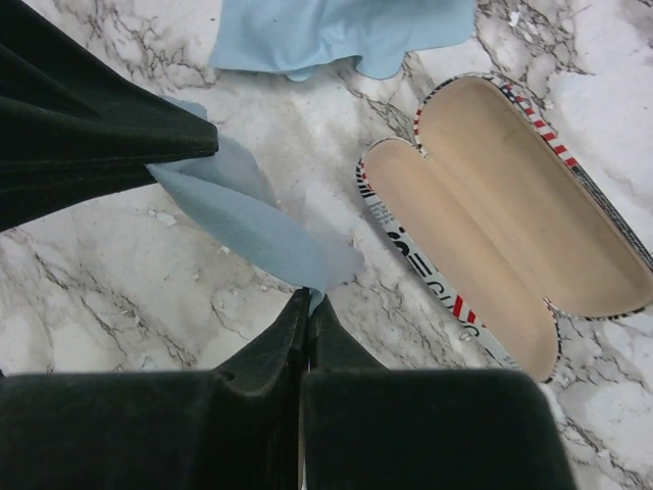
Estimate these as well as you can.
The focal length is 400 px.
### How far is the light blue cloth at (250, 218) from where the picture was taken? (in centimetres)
About 11.6 cm

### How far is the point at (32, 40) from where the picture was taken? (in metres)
About 0.097 m

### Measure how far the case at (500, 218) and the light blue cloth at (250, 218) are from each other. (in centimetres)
About 18.0 cm

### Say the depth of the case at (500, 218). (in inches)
About 9.6 in

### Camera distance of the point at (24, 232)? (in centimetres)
About 25.7 cm

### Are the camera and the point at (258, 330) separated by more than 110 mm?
Yes

